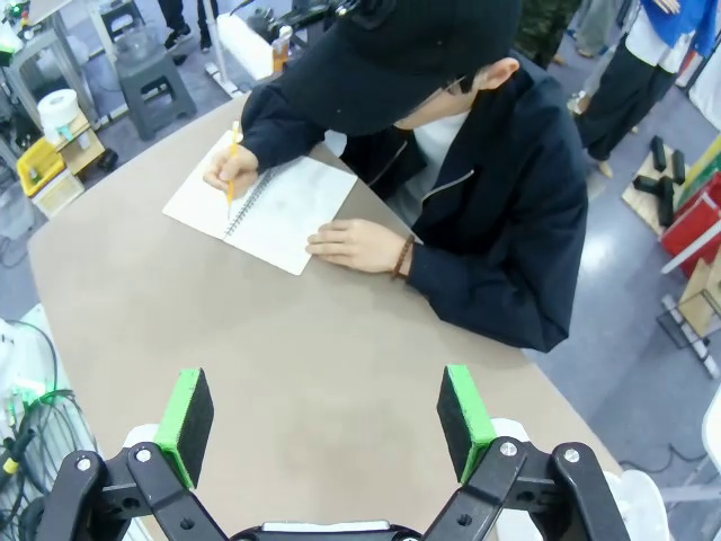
Depth to the spot at pixel (x=630, y=33), please. 108.2 centimeters
So how far away from us is the spot at pixel (x=693, y=176) in this picture? 175.1 centimeters
How far from the camera would you say the spot at pixel (x=684, y=85) is? 232.7 centimeters
Determine whether the spot at pixel (x=527, y=469) is positioned at a distance of less than 3.7 centimeters from the camera. Yes or no? no
What's the camera's distance to the spot at pixel (x=100, y=69)? 214.5 centimeters
What's the camera's distance to the spot at pixel (x=117, y=331)? 56.3 centimeters
How far into the scene is the spot at pixel (x=326, y=440), counting from the camera? 51.3 centimeters
